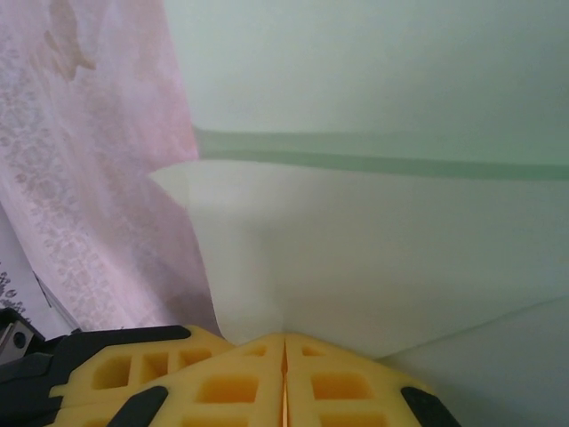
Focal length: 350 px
Query: If I'm looking through this camera, how far away is the paper at (373, 250)? Roughly is fine.
Result: It's about 64 mm away.
Query: Work out how far the spot at pixel (132, 129) is from the camera's viewpoint. Roughly is fine.
Result: I'd say 116 mm.
Query: How far from the spot at pixel (547, 169) is the paper at (373, 250)? Roughly is fine.
Result: approx 30 mm
Query: Looking at this photo, what's the depth of the spot at pixel (145, 165)? Roughly is fine.
Result: About 120 mm.
